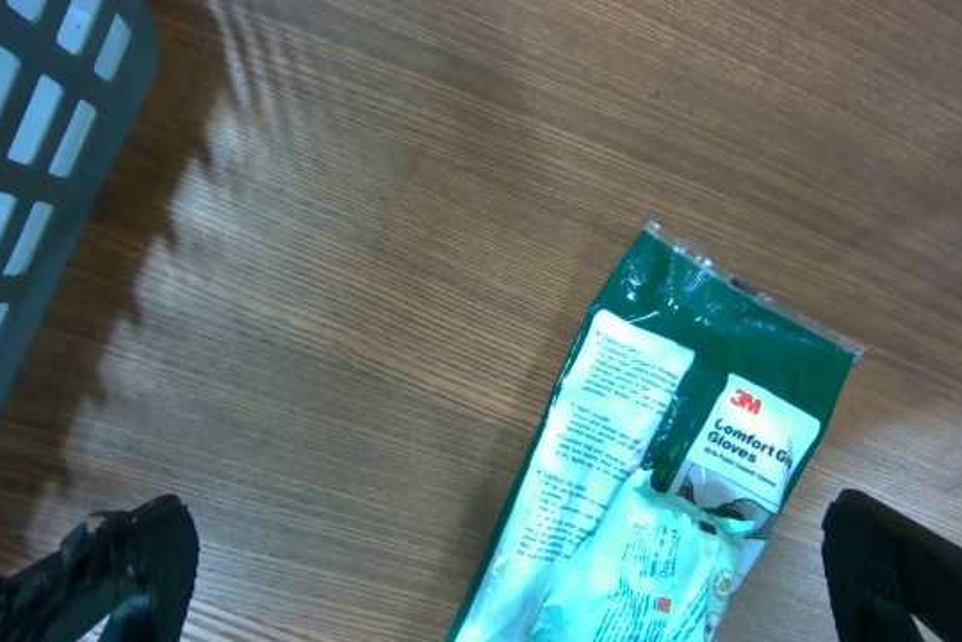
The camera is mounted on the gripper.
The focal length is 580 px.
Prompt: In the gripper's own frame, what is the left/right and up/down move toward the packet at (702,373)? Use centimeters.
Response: 8.5 cm to the right, then 6.9 cm down

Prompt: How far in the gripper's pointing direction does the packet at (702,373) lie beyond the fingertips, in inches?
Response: 6.4 in

